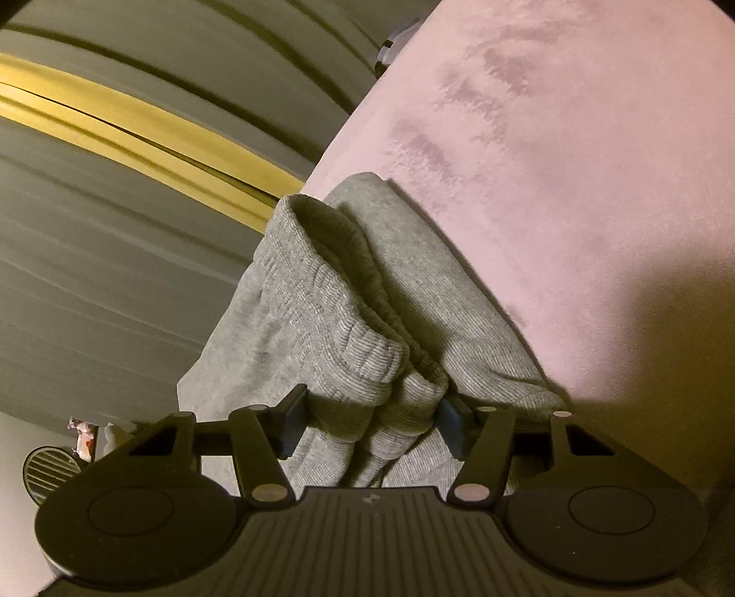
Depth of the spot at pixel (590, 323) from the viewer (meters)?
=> 0.134 meters
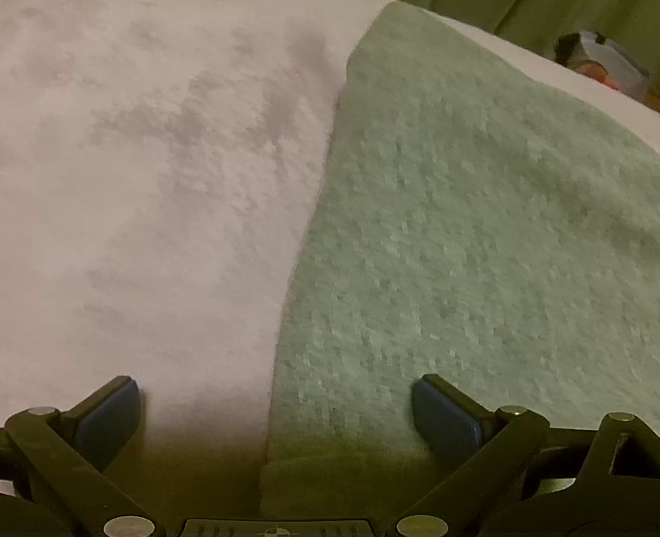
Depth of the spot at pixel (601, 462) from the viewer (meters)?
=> 0.075 meters
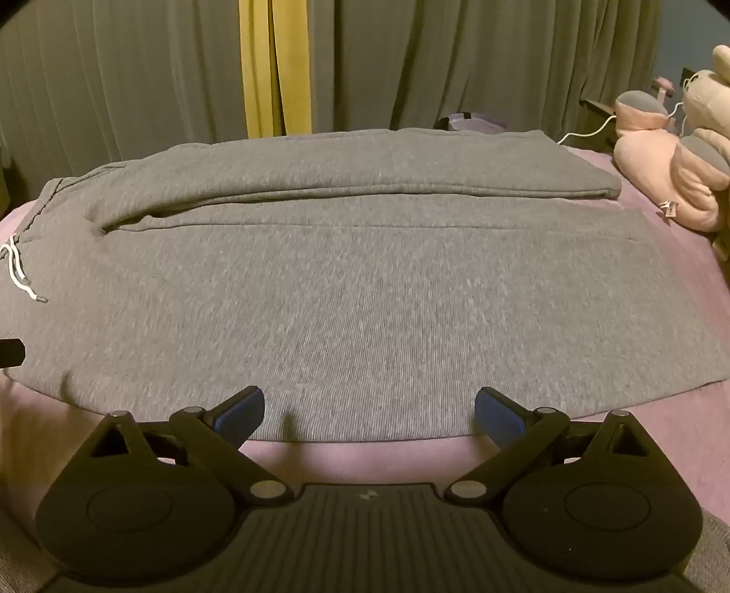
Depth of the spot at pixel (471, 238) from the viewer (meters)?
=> 0.285 meters
